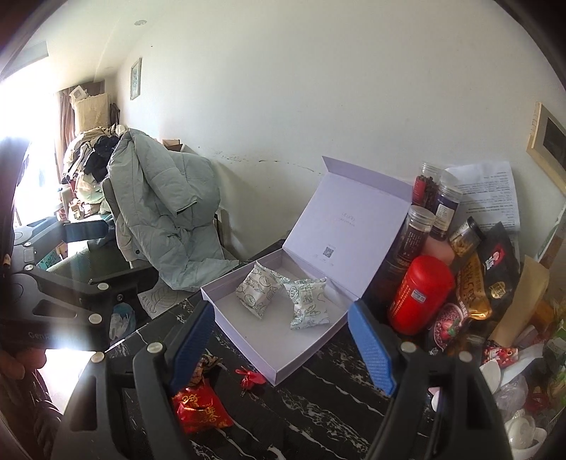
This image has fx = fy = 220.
Of the red packet at pixel [199, 410] and the red canister at pixel [419, 295], which is a longer way from the camera?
the red canister

what is distance of the spot at pixel [236, 385] to the camera
roughly 30 cm

How far is the small red bow at pixel [249, 377] from where the picture was taken?
roughly 29 cm

In this image, is the pale lilac gift box at pixel [247, 347] over 50 cm away from the camera?
no

Is the grey-green padded jacket at pixel [166, 219] less than 50 cm away from where the picture was taken?
no

The spot at pixel [142, 140] — depth?
roughly 69 cm

How far is the spot at pixel [409, 218] from me, looking through this camera?
roughly 38 cm

Checking: how far is the spot at pixel [292, 198] from my camera right now?
roughly 74 cm

